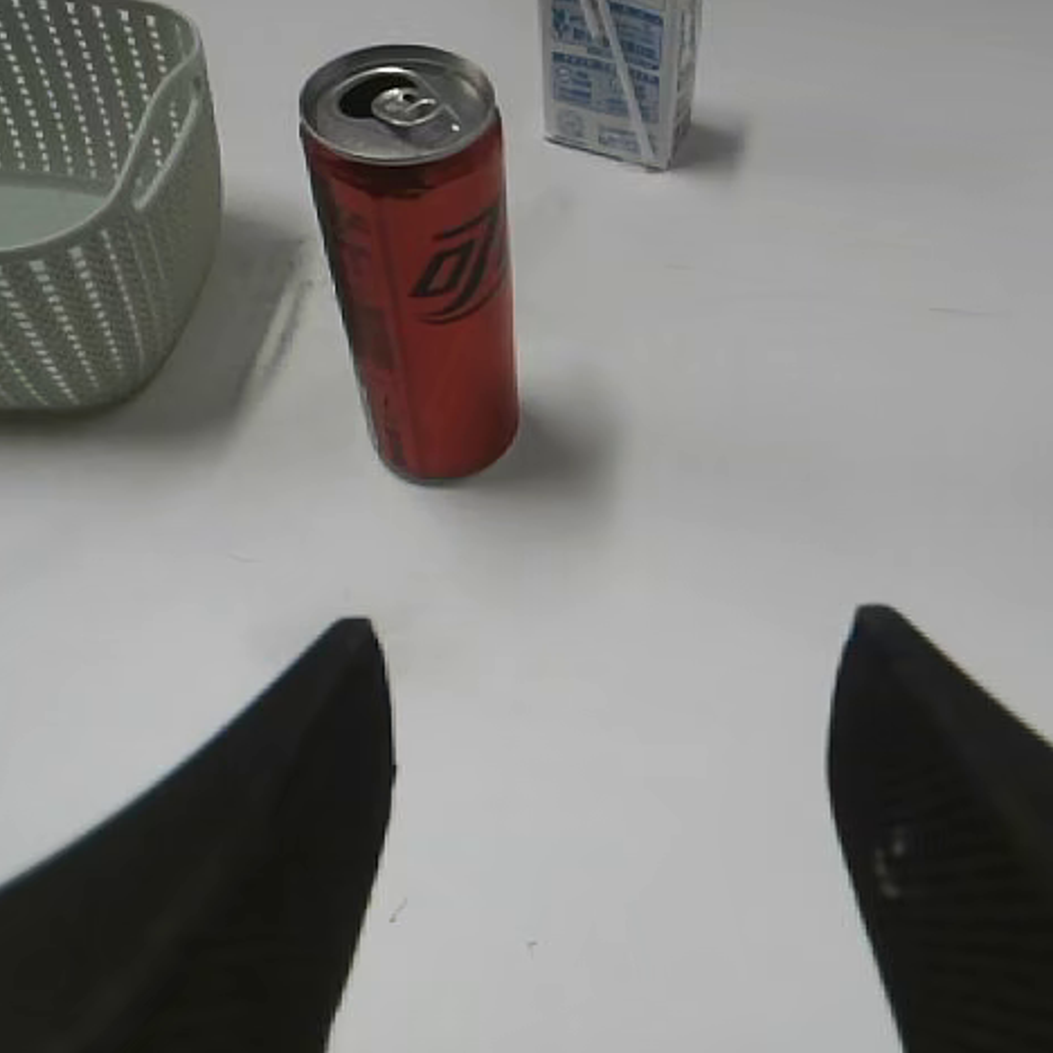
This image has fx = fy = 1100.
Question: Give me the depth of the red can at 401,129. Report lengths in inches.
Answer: 11.3 inches.

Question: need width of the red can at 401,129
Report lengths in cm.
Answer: My estimate is 5.1 centimetres.

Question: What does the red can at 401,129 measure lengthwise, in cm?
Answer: 13.9 centimetres or so.

